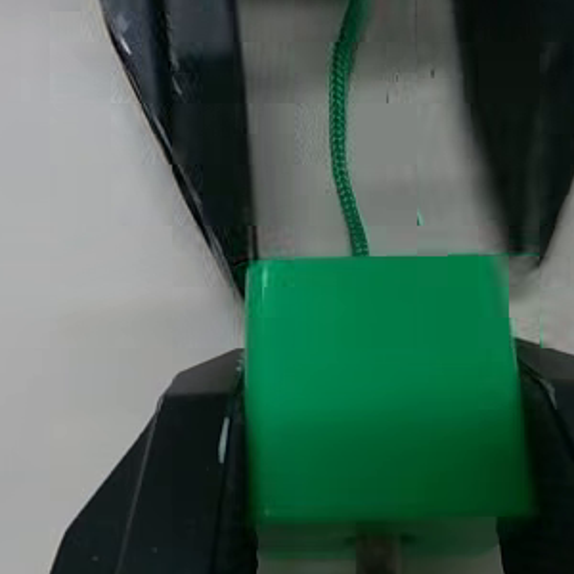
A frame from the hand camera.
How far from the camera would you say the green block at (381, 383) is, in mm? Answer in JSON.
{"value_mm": 75}
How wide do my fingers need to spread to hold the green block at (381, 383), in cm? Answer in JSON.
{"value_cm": 2.8}
